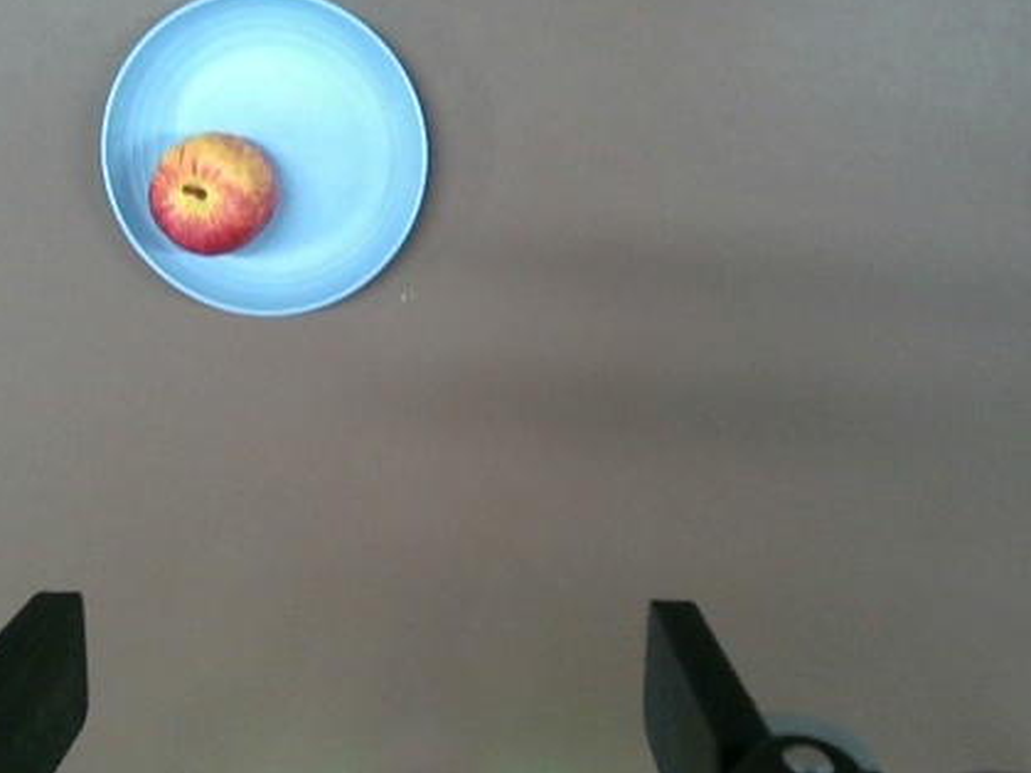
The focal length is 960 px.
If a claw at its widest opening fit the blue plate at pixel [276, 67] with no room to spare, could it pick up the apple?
yes
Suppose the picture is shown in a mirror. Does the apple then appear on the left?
no
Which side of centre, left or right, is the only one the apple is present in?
left
